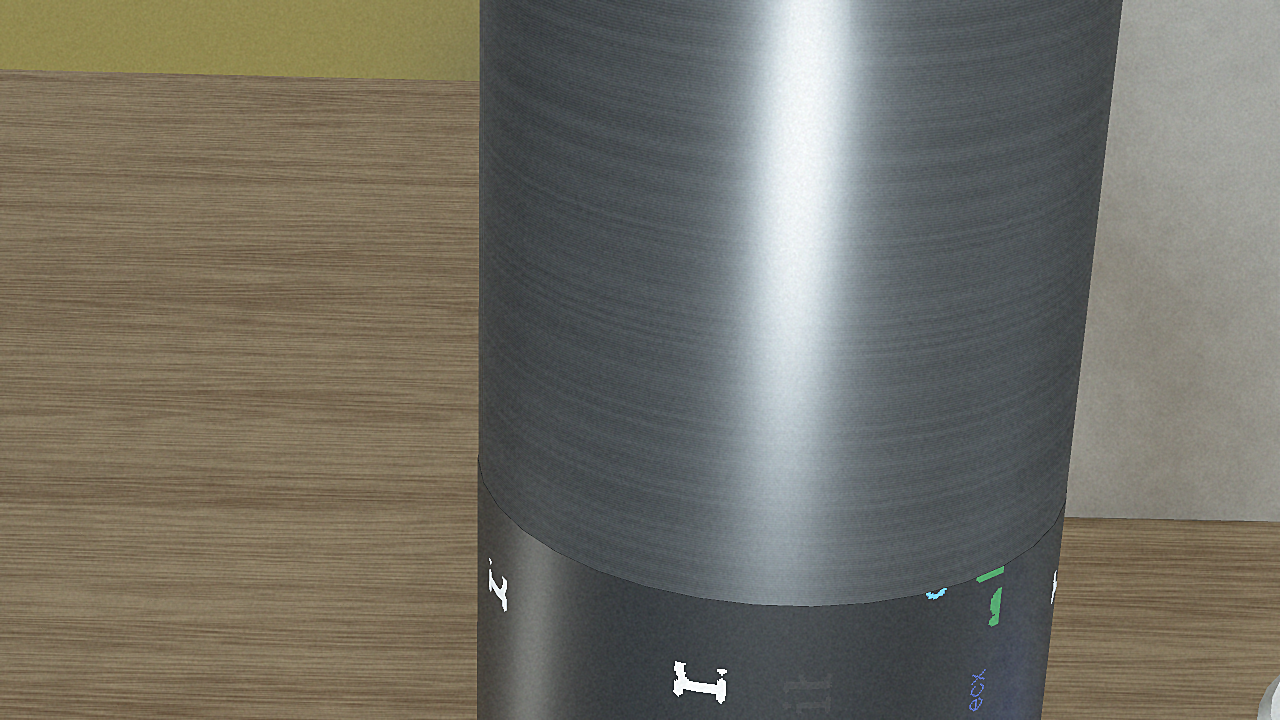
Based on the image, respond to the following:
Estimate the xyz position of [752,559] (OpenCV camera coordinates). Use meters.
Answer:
(0.015, 0.027, 0.337)

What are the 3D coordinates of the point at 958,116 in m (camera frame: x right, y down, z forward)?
(0.040, -0.030, 0.314)

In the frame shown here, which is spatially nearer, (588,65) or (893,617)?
(588,65)

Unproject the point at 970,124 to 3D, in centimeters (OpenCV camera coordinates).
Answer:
(4.1, -2.9, 31.5)

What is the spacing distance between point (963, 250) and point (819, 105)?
1.15 inches

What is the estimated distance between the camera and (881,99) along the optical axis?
31.0cm

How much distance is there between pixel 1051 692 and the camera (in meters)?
3.197

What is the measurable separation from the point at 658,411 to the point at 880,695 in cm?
5.3

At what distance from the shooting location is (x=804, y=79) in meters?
0.308

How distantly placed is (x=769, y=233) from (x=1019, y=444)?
0.172 ft

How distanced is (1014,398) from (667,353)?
0.159ft

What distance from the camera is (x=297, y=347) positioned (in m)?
4.061

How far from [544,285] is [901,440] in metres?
0.052

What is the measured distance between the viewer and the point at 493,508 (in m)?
0.365

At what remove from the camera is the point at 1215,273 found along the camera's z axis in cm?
345.3

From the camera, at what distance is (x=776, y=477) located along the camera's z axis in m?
0.331

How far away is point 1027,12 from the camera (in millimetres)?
315

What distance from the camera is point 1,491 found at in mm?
3595
